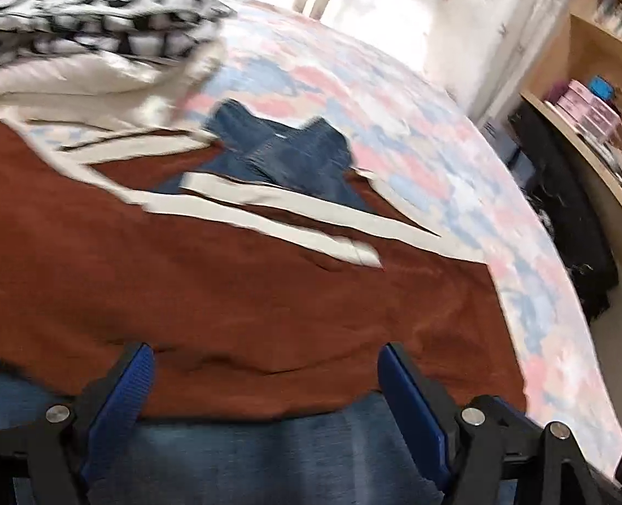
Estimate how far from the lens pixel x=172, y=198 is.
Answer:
approximately 251 mm
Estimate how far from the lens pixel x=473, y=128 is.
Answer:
approximately 931 mm
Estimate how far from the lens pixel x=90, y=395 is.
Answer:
approximately 69 mm
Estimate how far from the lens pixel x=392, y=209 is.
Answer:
approximately 417 mm
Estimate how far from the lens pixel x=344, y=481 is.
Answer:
approximately 174 mm
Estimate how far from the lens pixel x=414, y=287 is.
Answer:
approximately 324 mm
